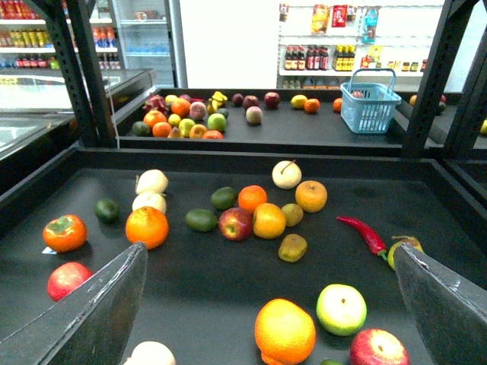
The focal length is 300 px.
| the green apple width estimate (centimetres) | 8 |
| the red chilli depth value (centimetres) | 74 |
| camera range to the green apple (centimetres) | 50 |
